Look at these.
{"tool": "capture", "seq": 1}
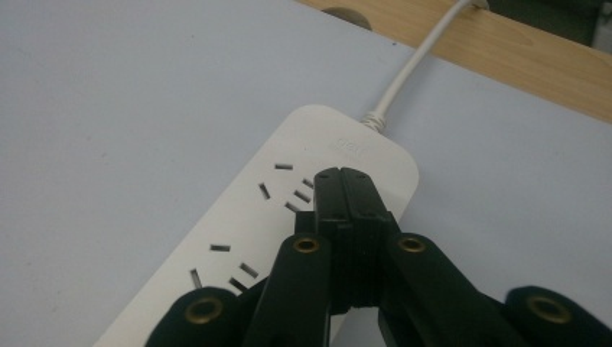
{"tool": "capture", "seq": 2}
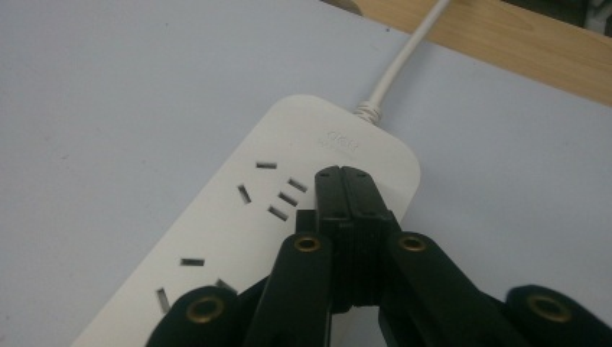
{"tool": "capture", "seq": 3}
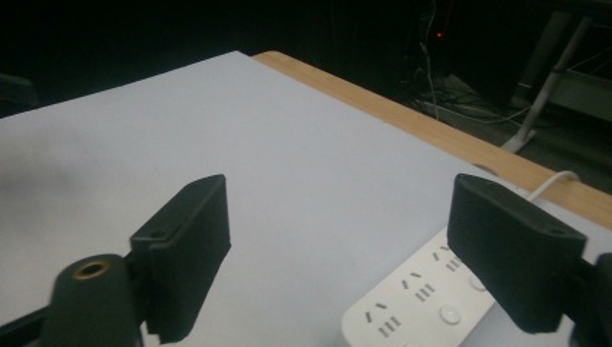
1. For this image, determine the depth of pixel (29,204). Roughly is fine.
About 341 mm from the camera.
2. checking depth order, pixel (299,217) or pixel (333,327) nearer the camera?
Pixel (333,327) is closest.
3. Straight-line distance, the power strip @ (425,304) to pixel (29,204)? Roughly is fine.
The distance is about 412 mm.
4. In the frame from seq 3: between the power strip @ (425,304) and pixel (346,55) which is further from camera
Pixel (346,55) is more distant.
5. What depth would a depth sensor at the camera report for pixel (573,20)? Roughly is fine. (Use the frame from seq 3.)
Estimated at 1391 mm.
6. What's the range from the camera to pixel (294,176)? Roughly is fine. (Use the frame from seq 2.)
Depth: 117 mm.
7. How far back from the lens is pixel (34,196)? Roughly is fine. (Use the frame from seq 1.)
Somewhere near 158 mm.
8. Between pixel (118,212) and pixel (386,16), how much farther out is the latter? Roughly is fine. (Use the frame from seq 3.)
1072 mm farther.
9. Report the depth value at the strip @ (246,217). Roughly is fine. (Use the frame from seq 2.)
109 mm or so.
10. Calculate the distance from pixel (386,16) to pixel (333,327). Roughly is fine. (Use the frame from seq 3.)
Close to 1465 mm.
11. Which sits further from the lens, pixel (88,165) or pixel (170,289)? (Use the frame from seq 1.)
Looks like pixel (88,165).
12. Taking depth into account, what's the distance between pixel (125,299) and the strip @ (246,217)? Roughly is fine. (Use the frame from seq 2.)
44 mm
